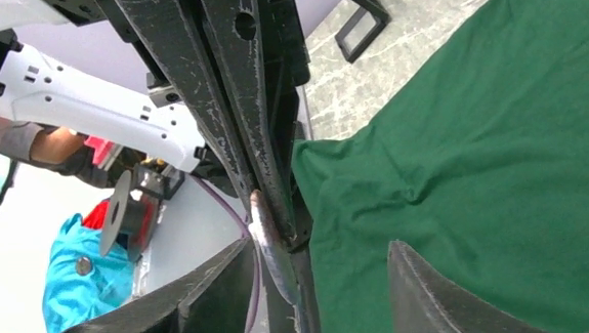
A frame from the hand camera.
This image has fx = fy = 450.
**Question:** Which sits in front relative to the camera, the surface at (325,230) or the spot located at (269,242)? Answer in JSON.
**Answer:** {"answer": "spot located at (269,242)"}

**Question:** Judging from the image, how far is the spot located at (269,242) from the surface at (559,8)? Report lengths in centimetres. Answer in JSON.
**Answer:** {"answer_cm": 36.7}

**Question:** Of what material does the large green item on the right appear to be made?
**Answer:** It appears to be made of fabric.

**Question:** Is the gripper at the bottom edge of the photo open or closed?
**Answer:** It is open.

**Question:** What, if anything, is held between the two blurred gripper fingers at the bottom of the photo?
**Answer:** Nothing is held

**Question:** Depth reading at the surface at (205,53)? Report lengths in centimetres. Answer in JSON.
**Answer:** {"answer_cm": 16.7}

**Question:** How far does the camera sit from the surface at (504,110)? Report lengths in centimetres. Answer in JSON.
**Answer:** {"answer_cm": 38.4}

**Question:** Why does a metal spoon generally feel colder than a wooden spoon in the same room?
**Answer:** Metal conducts heat away from the hand more quickly than wood does.

